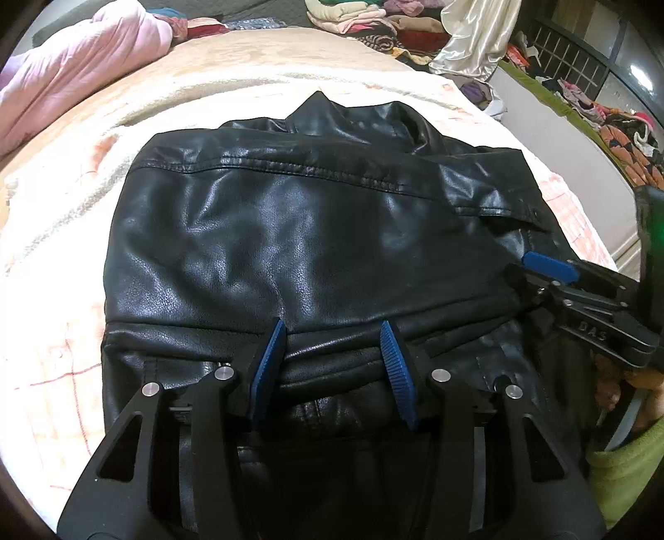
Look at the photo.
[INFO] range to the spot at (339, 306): 0.122 metres
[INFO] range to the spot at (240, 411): 0.062 metres
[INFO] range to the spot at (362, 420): 0.104 metres
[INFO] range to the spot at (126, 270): 0.094 metres
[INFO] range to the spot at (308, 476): 0.082 metres
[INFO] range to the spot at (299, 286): 0.122 metres
